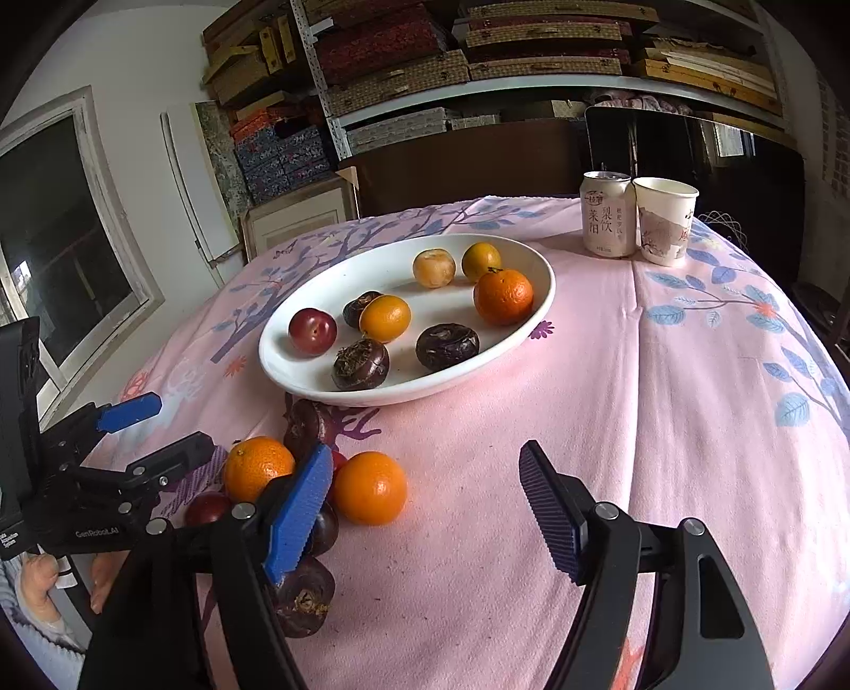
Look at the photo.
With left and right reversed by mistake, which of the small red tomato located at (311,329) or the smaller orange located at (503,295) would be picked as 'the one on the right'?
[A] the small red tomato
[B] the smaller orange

A

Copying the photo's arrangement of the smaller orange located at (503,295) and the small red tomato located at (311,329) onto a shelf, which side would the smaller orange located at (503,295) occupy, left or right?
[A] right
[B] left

A

